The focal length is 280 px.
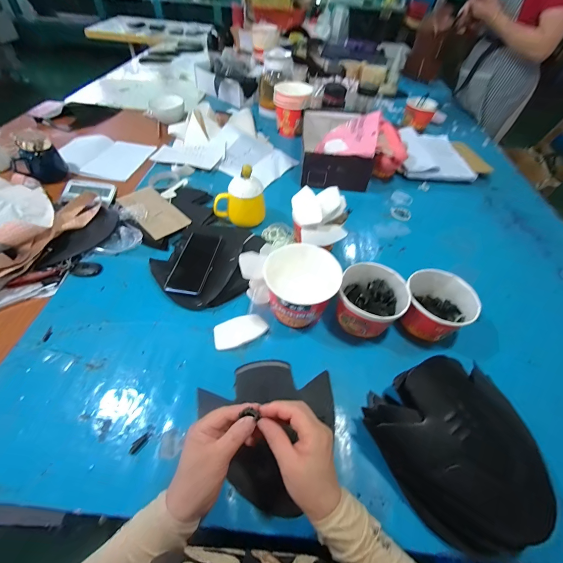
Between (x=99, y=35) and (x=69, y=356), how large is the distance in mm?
2263

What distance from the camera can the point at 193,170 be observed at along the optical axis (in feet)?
2.733

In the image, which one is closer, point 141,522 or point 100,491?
point 141,522

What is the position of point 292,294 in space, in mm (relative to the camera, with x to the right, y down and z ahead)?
(19, 22, 465)

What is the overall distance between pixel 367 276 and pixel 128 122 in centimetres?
107.5

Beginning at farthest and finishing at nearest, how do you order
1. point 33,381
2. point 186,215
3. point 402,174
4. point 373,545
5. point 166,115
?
point 166,115 → point 402,174 → point 186,215 → point 33,381 → point 373,545

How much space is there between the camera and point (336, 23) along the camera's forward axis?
1.574 m

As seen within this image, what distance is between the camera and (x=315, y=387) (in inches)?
18.06

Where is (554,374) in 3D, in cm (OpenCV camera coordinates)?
(48.4, 16.5, 49.9)

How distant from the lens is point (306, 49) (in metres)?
1.304

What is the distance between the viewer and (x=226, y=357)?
1.593ft

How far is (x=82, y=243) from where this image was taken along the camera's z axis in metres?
0.616

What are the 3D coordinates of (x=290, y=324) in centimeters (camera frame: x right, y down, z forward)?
(1.6, 7.7, 51.1)

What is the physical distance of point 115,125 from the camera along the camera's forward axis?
1038 millimetres

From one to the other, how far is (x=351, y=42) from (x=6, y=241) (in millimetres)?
1860

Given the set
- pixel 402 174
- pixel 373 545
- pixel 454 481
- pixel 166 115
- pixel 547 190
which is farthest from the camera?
pixel 547 190

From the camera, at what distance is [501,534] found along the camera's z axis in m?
0.316

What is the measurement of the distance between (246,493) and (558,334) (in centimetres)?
65.6

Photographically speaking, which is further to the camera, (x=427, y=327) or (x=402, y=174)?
(x=402, y=174)

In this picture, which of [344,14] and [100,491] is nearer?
[100,491]

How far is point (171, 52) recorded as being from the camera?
160.2 cm

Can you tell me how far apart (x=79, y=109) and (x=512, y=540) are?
1.547 metres

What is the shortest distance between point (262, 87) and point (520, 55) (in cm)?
95.7
